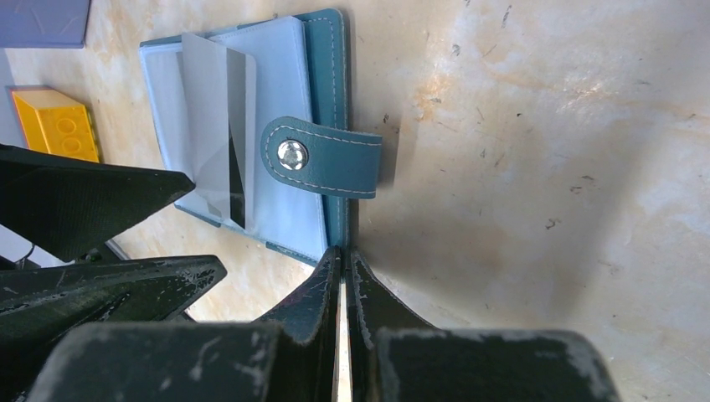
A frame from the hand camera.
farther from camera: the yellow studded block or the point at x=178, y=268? The yellow studded block.
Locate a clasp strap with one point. x=322, y=157
